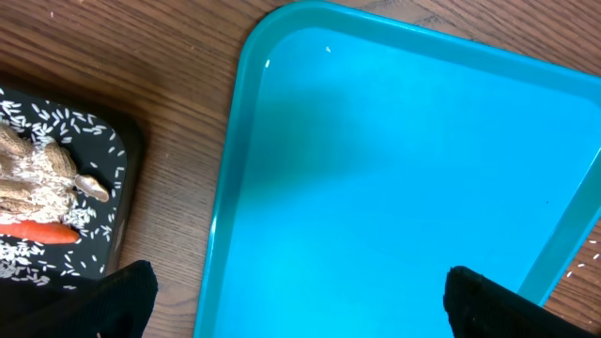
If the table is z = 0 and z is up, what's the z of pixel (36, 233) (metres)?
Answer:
around 0.018 m
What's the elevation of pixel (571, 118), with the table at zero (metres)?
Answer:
around 0.000 m
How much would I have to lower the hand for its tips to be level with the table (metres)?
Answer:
around 0.145 m
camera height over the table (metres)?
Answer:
around 0.223 m
